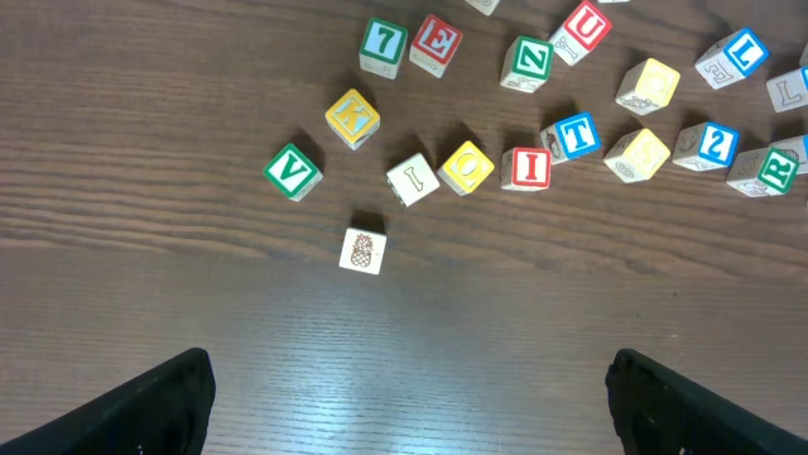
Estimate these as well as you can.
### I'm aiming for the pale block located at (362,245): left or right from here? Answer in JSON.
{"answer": "left"}

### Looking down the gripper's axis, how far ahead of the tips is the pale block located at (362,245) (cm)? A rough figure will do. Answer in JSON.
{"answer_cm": 20}

